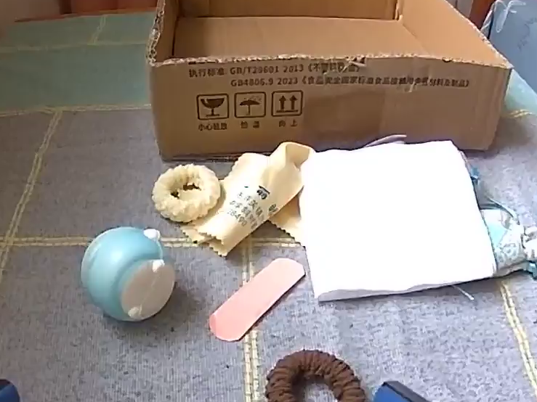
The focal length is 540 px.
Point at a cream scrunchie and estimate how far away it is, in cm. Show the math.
Pixel: (186, 194)
Endpoints: (152, 194), (221, 194)
Size in the image = 221 - 152 = 69 px
Physical size ≈ 4.3 cm
Depth = focal length · physical size / size in the image = 540 · 4.3 / 69 = 33.7 cm
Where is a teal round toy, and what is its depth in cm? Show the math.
Pixel: (127, 273)
Endpoints: (108, 229), (146, 319)
Size in the image = √((146 - 108)² + (319 - 229)²) = 98 px
Physical size ≈ 4.8 cm
Depth = focal length · physical size / size in the image = 540 · 4.8 / 98 = 26.4 cm
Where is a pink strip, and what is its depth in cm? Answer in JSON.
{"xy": [256, 309], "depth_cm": 28.1}
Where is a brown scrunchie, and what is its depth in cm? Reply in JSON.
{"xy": [315, 397], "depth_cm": 24.6}
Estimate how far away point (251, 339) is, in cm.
27.1
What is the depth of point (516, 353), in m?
0.25
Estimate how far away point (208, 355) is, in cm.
26.5
